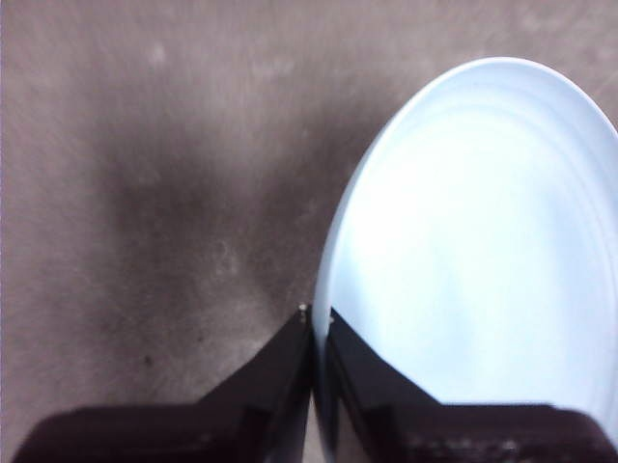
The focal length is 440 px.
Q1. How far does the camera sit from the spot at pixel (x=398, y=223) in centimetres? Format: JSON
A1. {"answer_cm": 16.8}

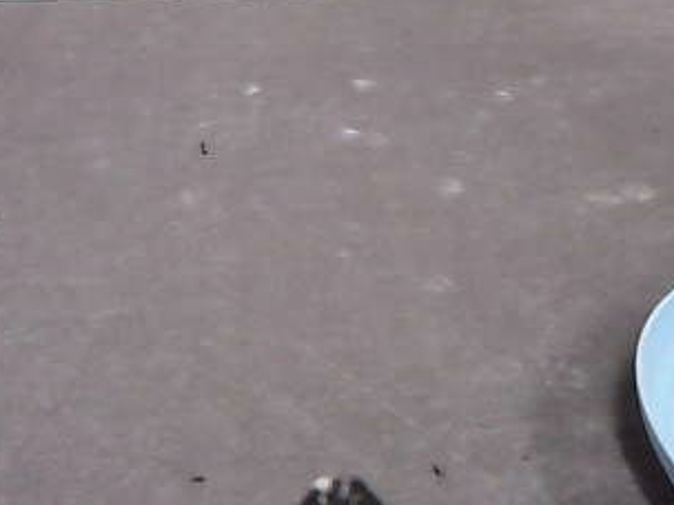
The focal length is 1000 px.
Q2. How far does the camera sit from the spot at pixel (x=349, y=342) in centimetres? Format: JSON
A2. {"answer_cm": 36.5}

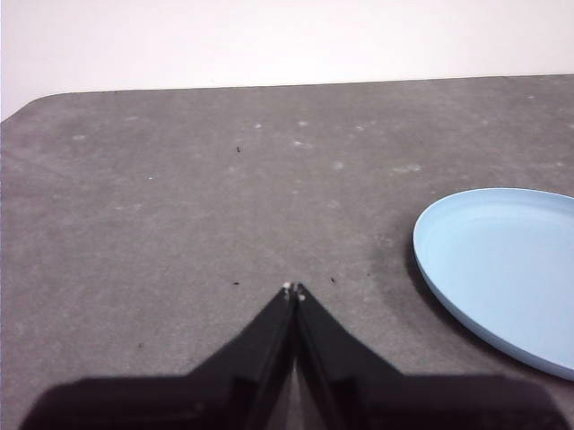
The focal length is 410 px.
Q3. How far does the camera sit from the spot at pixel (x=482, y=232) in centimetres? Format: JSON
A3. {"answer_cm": 35.1}

